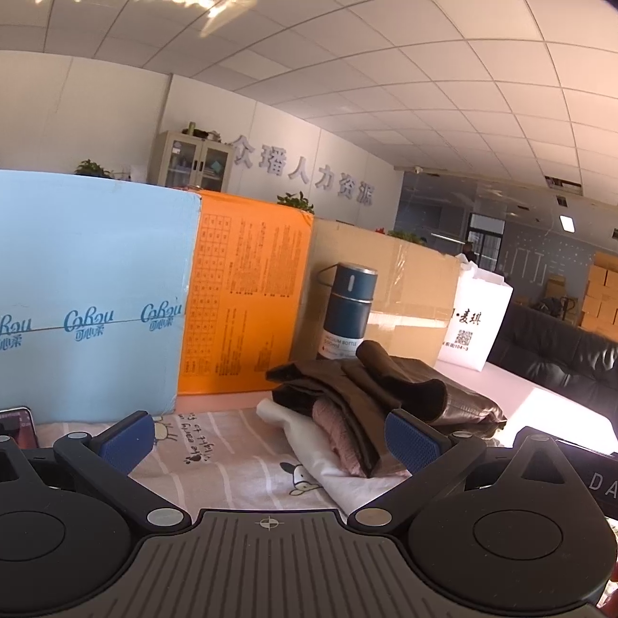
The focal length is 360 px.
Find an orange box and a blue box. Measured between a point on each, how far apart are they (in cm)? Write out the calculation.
Orange box: pixel (250, 304), depth ≈ 49.8 cm
Blue box: pixel (32, 295), depth ≈ 25.6 cm
Gap in the image plane ≈ 17.8 cm
Depth gap = 49.8 − 25.6 = 24.2 cm
Distance = √(gap in the image plane² + depth gap²) = √(17.8² + 24.2²) = 30.0 cm
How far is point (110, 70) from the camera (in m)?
2.780
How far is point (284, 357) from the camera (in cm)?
55.4
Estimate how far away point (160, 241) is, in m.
0.346
